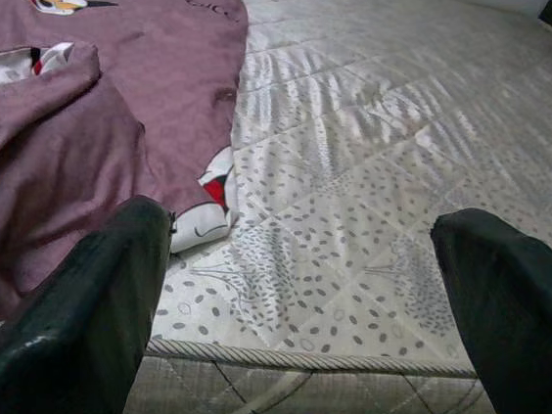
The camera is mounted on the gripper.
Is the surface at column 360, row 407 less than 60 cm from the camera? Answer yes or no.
yes
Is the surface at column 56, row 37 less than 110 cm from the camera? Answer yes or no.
yes
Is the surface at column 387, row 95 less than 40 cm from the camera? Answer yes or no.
no
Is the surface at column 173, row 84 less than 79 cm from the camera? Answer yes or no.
yes
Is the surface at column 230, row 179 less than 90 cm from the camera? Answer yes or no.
yes
